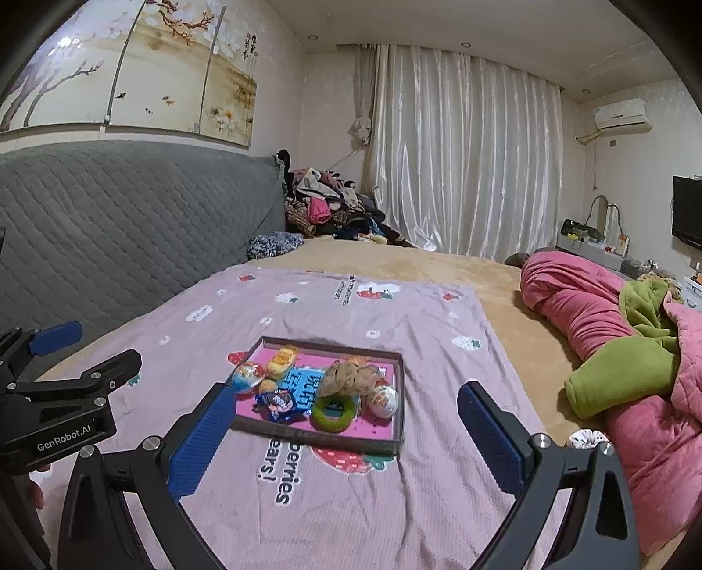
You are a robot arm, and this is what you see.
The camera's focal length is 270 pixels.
### Looking at this photo, what's the depth of the surface at (529, 202)? Reply in plain English.
It's about 229 centimeters away.

### how far behind the surface at (437, 371), depth-wise, is the surface at (188, 233)? Reply in plain English.
38 centimeters, approximately.

### Distance between the surface at (529, 202) and the surface at (430, 83) please
Reply in plain English.
approx 164 centimeters

